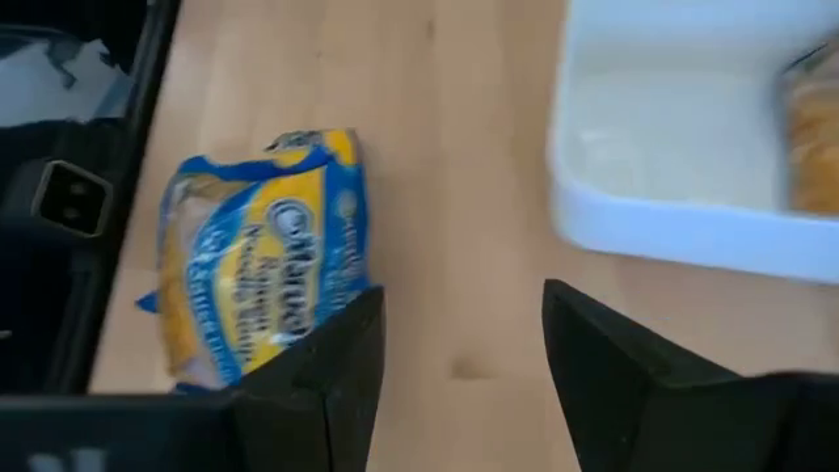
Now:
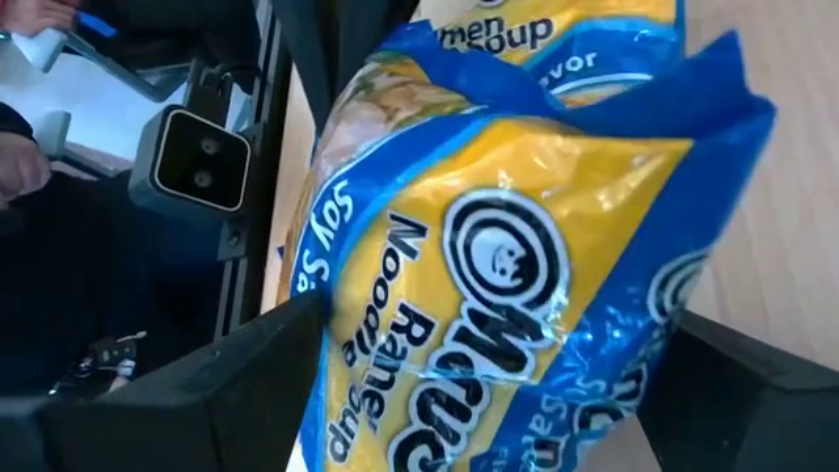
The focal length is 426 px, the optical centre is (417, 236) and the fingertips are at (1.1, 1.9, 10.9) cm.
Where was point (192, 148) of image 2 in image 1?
[63, 190]
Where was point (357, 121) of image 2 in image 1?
[197, 204]
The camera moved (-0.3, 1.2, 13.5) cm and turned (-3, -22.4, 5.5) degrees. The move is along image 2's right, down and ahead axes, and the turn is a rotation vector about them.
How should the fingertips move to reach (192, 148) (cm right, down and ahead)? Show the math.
Same point in image 1: (63, 190)
Lens distortion: small
Without the rotation = (63, 190) rotated by (3, 22.4, -5.5) degrees = (280, 199)
Disparity in x = 280 - 192 = 88 px
Pixels from centre = 280 - 417 = -137 px
Depth = (focal length · move right - pixels from centre · move ahead) / disparity = (426 · (-0.3) - (-137) · 13.5) / 88 = (-127.8 - (-1849.5)) / 88 = 1721.7 / 88 = 19.6 cm
Right of the camera = (x - centre x) · depth / focal length = (192 - 417) · 19.6 / 426 = -10.4 cm
Down from the camera = (y - centre y) · depth / focal length = (148 - 236) · 19.6 / 426 = -4.0 cm
From the fingertips = (right, down, depth) - fingertips = (-10.4, -4.0, 19.6) - (1.1, 1.9, 10.9) = (-11.5, -5.9, 8.7) cm
Would the fingertips close on that exact spot? no
